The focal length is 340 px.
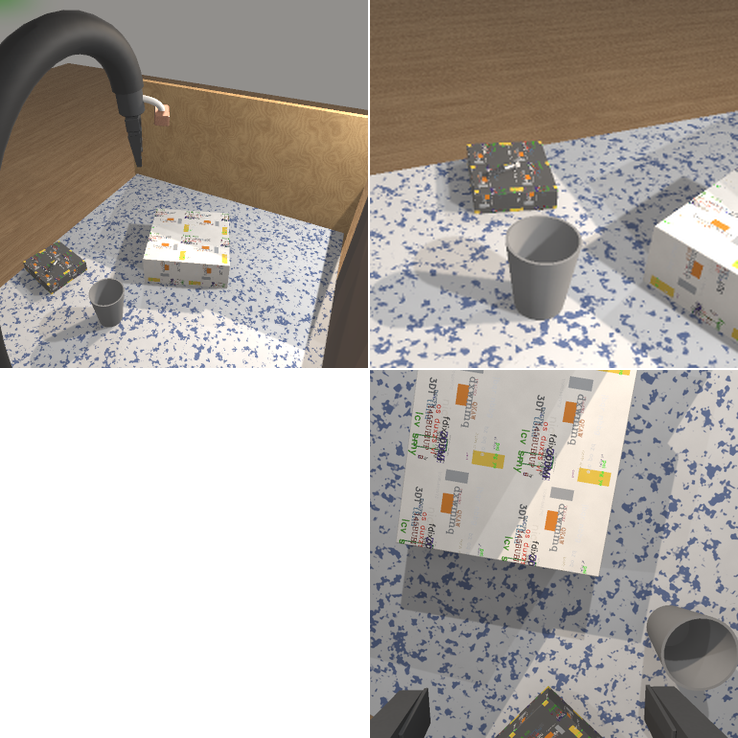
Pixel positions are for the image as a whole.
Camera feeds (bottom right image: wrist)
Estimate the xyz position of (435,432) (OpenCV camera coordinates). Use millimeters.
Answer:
(-121, -124, 343)

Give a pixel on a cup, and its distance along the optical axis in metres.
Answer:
(693,646), 0.432 metres

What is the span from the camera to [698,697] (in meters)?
0.467

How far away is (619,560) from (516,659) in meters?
0.191

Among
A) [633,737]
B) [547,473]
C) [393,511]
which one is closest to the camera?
[547,473]

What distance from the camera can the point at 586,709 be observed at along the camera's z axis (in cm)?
46.6

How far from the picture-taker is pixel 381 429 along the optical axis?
424 mm

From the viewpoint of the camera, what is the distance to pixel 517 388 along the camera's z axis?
34.1cm

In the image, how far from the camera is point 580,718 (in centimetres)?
46.1

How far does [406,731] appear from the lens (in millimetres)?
77

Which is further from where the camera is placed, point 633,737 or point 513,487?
point 633,737

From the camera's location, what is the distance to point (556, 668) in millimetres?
459

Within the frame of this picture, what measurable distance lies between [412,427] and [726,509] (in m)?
0.385

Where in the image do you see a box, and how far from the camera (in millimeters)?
(516, 464), 348 millimeters

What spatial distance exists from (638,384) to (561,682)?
39.6cm

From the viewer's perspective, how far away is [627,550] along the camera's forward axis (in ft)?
1.464

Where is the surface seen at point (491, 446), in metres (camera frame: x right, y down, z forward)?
(-0.064, -0.110, 0.346)

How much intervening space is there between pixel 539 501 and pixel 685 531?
20.7cm
